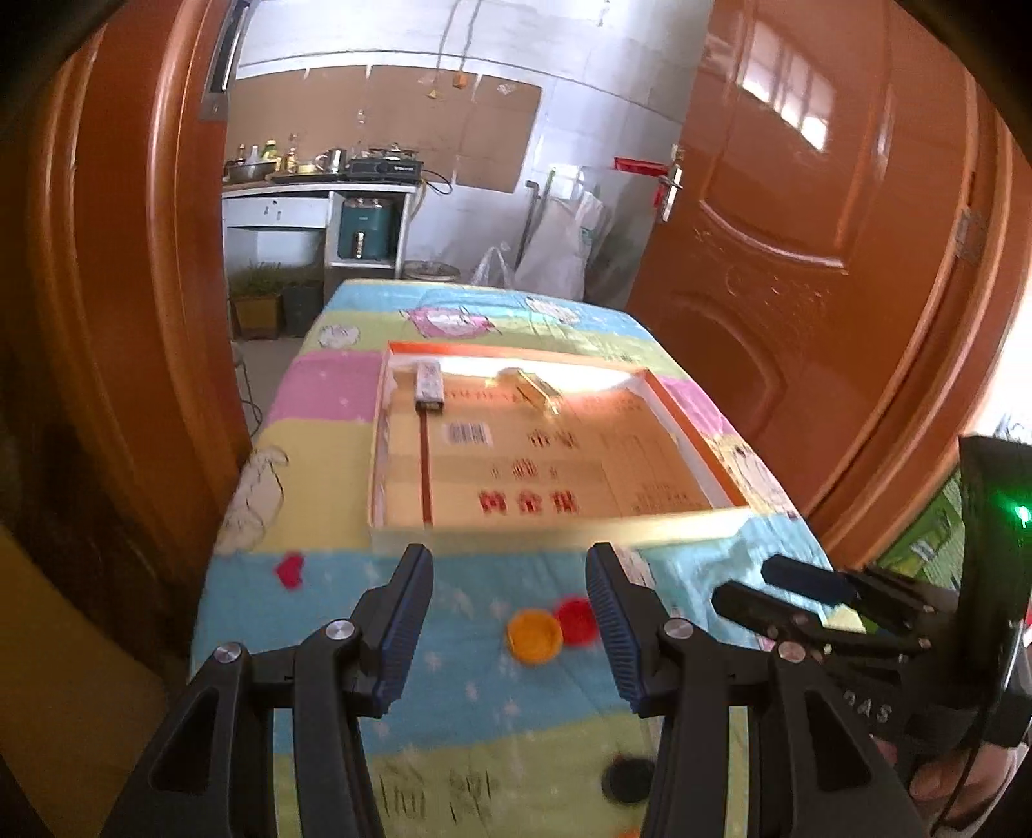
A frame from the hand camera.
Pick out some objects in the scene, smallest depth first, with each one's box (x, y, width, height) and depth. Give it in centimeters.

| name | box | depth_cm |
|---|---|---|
| orange bottle cap | [506, 609, 57, 56] | 20.4 |
| red bottle cap | [553, 597, 46, 50] | 22.1 |
| shallow cardboard box | [367, 344, 386, 212] | 25.2 |
| black gas stove | [342, 146, 81, 38] | 120.6 |
| white plastic bag | [470, 242, 44, 47] | 129.7 |
| metal kettle | [313, 148, 33, 27] | 140.8 |
| white plastic bag | [514, 192, 89, 108] | 142.7 |

